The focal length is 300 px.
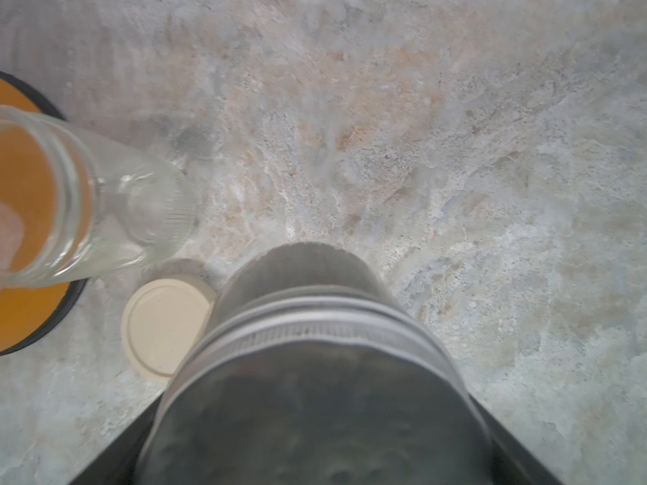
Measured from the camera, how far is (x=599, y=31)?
0.23 m

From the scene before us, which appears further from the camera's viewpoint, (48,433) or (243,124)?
(48,433)

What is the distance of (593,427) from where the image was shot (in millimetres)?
245

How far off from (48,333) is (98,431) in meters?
0.09

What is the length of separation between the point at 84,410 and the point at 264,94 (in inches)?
11.73

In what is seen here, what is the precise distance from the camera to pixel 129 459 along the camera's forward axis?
0.223ft

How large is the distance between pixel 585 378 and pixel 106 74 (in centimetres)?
45.5

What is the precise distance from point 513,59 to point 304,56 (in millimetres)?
164

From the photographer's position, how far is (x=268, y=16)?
237 mm

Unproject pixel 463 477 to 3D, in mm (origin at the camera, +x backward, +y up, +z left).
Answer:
(-64, -46, -29)

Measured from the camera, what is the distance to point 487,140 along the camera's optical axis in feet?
0.77

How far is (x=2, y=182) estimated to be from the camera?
0.16 metres

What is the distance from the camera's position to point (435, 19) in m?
0.23

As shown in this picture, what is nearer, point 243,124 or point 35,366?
point 243,124

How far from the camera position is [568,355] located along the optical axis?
24.3cm

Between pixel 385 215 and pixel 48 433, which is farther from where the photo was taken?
pixel 48 433

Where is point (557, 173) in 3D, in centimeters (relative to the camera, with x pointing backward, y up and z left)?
(-23.5, 5.1, -18.4)

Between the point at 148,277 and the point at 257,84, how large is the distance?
177 mm

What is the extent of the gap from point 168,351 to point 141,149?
157 millimetres

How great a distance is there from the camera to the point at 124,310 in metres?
0.24

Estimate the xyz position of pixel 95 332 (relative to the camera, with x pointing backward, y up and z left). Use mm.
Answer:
(-260, -73, 198)
